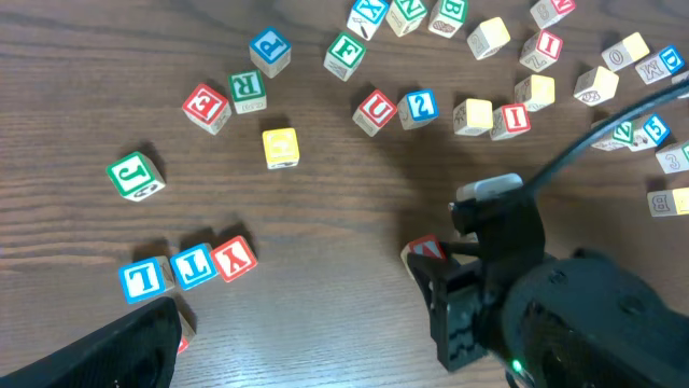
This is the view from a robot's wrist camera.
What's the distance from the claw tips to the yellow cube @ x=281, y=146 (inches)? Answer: About 9.7 in.
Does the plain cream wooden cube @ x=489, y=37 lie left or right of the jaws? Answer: Right, I think.
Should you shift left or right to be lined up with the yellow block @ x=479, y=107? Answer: Right, no doubt.
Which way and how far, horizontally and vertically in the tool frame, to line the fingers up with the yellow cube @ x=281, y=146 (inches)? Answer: The alignment correction needed for the yellow cube @ x=281, y=146 in the tool frame is 2.4 in to the left and 1.2 in down.
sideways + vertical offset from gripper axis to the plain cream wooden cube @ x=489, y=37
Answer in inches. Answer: You'd move 6.2 in to the right and 2.3 in up.
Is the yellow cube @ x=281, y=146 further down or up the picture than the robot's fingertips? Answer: In the picture, the yellow cube @ x=281, y=146 appears further up.
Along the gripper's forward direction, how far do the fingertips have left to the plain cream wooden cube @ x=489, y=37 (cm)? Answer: Around 35.2 cm to go.
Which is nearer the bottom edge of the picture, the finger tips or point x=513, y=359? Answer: Point x=513, y=359 is nearer the bottom of the picture than the finger tips.
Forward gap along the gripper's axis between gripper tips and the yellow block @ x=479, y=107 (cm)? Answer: 30.2 cm along the approach axis.
